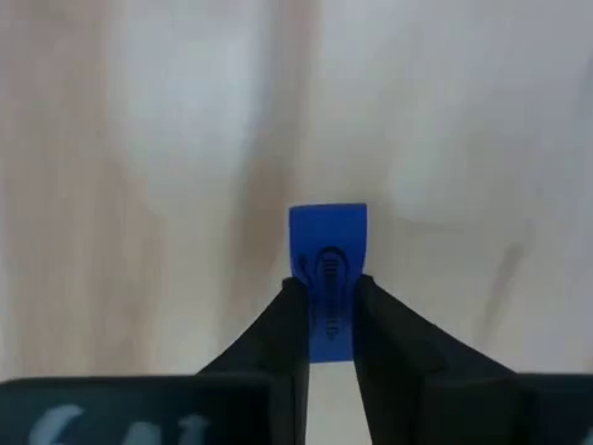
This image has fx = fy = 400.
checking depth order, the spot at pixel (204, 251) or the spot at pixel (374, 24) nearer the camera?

The spot at pixel (374, 24)

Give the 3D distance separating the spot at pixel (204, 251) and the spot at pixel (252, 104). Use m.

Approx. 0.050 metres

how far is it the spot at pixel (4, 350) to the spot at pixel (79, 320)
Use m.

Approx. 0.038 metres

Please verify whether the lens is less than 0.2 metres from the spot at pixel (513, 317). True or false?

True

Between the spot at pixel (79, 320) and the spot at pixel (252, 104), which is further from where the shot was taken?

The spot at pixel (79, 320)

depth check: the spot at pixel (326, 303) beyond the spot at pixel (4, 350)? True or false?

False

